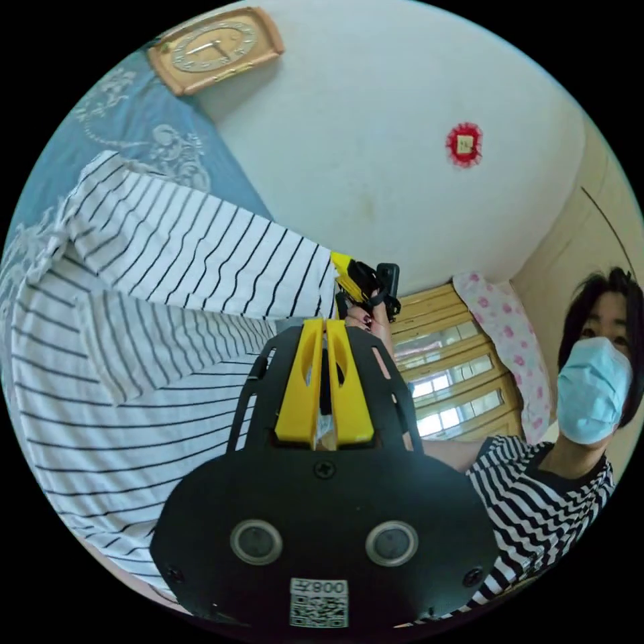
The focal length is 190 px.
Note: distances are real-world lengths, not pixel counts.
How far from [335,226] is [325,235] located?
10.2 cm

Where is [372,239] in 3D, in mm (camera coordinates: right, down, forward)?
(368, -677, 1379)

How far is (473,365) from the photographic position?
1711mm

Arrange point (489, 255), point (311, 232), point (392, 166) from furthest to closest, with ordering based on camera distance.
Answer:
point (489, 255), point (311, 232), point (392, 166)

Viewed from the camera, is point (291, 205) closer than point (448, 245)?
Yes

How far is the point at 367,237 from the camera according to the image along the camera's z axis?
1351 mm

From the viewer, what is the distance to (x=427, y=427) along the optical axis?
170.6 centimetres

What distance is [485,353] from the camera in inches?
66.92

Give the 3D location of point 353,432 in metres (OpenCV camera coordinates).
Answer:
(0.010, 0.039, 0.062)

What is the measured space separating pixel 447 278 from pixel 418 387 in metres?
1.384

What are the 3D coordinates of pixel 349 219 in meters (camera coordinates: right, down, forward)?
(0.162, -0.732, 1.174)

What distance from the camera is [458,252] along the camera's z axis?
1.623 m

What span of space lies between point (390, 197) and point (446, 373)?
1.809 meters

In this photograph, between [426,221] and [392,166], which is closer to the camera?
[392,166]

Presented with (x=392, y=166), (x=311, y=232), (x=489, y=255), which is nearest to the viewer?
(x=392, y=166)

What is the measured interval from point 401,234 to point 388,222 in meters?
0.193

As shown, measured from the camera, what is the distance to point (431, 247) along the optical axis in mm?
1532

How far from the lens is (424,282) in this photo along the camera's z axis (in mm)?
2062

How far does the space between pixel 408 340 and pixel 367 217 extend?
141.2 cm

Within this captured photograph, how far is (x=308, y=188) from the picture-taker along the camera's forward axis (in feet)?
3.029

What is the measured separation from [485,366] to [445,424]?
80.5cm

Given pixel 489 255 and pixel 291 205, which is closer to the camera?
pixel 291 205

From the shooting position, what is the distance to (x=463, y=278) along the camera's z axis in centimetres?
199.4
